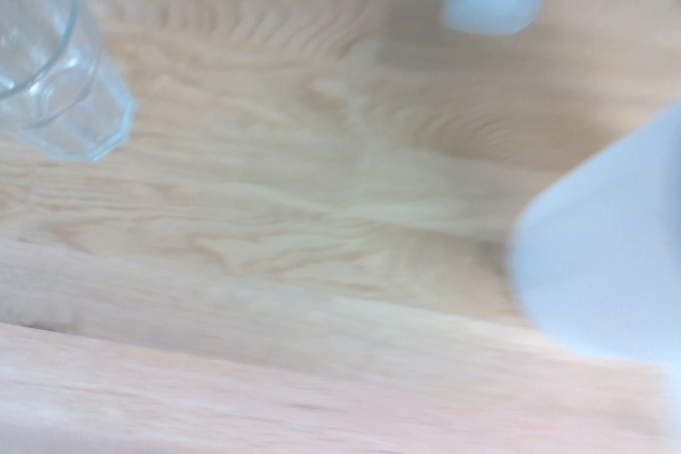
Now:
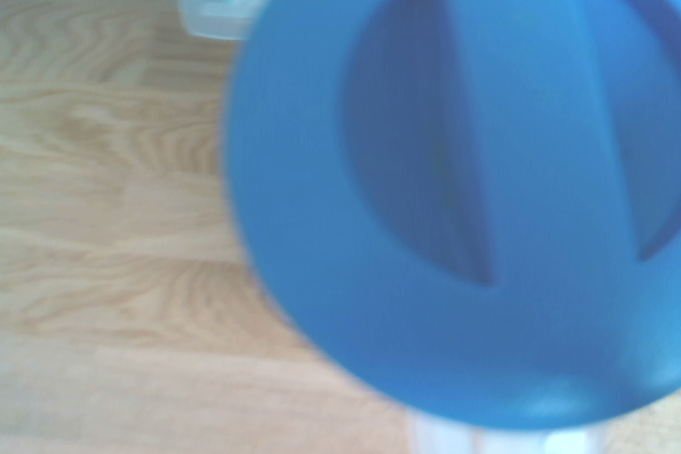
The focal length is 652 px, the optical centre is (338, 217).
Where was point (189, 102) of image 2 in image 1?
[416, 84]
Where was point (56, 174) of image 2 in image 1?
[298, 140]
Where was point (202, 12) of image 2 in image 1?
[462, 6]
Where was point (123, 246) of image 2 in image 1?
[357, 210]
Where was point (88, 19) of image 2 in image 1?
out of view
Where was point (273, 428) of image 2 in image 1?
[486, 382]
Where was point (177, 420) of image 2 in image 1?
[403, 366]
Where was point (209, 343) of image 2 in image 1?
[431, 303]
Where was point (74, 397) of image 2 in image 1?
[315, 339]
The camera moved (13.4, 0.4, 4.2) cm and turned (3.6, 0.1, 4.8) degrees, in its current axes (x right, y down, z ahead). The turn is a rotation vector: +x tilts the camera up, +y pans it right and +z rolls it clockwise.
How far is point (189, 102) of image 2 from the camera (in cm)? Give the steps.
Same point in image 1: (416, 84)
Lens distortion: small
With the camera's turn undone = (416, 84) rotated by (-3.6, -0.1, -4.8) degrees = (404, 120)
Disparity in x = 404 - 189 = 215 px
Pixels from centre = 404 - 338 = 66 px
Depth = (focal length × move right - pixels from centre × move ahead) / disparity = (652 × 13.4 - 66 × 4.2) / 215 = (8736.8 - 277.2) / 215 = 8459.6 / 215 = 39.3 cm
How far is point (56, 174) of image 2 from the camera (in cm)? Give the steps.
Same point in image 1: (298, 140)
Lens distortion: small
With the camera's turn undone = (298, 140) rotated by (-3.6, -0.1, -4.8) degrees = (293, 185)
Disparity in x = 293 - 56 = 237 px
Pixels from centre = 293 - 338 = -45 px
Depth = (focal length × move right - pixels from centre × move ahead) / disparity = (652 × 13.4 - (-45) × 4.2) / 237 = (8736.8 - (-189)) / 237 = 8925.8 / 237 = 37.7 cm
